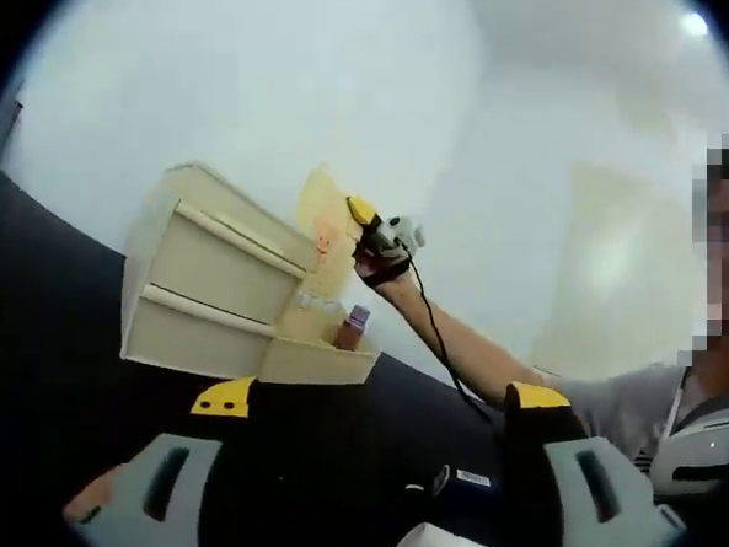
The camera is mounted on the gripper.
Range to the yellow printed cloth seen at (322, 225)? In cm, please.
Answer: In this image, the depth of the yellow printed cloth seen at (322, 225) is roughly 31.3 centimetres.
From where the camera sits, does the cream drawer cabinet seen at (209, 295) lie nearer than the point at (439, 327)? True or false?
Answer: True.
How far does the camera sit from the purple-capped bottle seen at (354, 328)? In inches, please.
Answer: From where the picture was taken, the purple-capped bottle seen at (354, 328) is about 15.0 inches away.
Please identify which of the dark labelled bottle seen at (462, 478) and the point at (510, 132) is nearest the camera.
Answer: Between the dark labelled bottle seen at (462, 478) and the point at (510, 132), the one closer to the camera is the dark labelled bottle seen at (462, 478).
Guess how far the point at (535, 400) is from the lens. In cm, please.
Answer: The camera is separated from the point at (535, 400) by 7.9 centimetres.
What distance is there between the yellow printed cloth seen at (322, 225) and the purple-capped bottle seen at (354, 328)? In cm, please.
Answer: The distance of the yellow printed cloth seen at (322, 225) from the purple-capped bottle seen at (354, 328) is about 16.0 centimetres.
